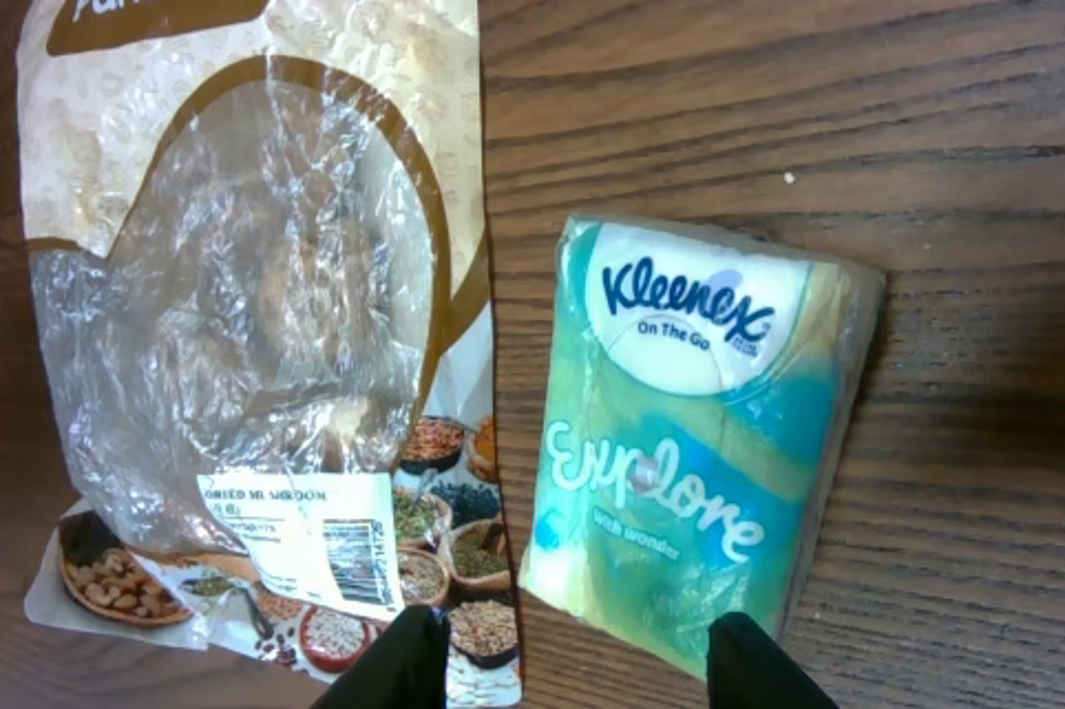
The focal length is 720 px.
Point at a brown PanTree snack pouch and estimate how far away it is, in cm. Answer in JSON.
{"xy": [252, 118], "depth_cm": 16.6}
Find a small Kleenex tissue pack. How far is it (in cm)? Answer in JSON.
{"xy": [714, 327], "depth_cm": 11.1}
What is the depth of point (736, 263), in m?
0.11
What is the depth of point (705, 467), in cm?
11.5
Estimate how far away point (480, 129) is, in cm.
16.3
